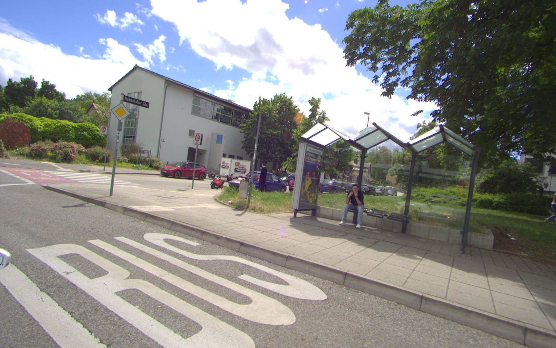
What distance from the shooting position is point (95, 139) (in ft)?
109

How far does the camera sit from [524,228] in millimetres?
8821

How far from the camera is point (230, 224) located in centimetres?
679

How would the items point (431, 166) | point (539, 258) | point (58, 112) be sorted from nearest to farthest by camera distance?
1. point (539, 258)
2. point (431, 166)
3. point (58, 112)

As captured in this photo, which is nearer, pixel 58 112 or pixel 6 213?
pixel 6 213

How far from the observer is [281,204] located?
11.0 meters

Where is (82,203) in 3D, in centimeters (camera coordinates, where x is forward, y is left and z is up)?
(824, 569, -61)

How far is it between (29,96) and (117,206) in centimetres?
5739

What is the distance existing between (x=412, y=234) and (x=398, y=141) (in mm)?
2789

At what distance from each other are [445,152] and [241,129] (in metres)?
38.6

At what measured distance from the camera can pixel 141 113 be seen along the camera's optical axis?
1551 inches

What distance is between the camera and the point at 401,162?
1300 inches

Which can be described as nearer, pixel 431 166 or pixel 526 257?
pixel 526 257

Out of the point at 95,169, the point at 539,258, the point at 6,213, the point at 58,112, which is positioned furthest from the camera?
the point at 58,112

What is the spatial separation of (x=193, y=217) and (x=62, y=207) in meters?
3.56

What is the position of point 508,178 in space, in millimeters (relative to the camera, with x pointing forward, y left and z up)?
(20419, -16346, 209)

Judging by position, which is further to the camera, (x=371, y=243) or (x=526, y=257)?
(x=526, y=257)

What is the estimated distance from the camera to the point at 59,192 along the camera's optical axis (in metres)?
9.65

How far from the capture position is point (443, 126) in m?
6.44

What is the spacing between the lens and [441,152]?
1342cm

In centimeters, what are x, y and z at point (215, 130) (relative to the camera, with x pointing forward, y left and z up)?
(4308, 956, 740)

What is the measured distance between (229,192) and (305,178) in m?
4.59

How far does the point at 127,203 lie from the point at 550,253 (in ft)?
36.9
